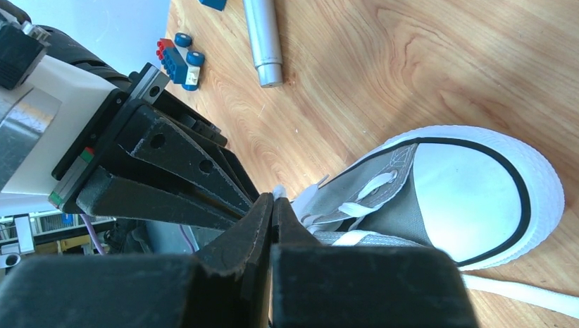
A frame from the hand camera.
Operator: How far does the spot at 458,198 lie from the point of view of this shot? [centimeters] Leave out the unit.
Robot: 15.8
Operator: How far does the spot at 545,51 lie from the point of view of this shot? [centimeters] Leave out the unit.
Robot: 15.9
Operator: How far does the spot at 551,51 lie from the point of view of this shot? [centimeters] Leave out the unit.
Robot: 15.7
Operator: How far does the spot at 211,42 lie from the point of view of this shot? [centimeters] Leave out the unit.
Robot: 46.7
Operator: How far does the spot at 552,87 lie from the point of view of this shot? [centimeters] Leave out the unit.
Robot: 15.8
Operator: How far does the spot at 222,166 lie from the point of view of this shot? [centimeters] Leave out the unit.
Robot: 19.6
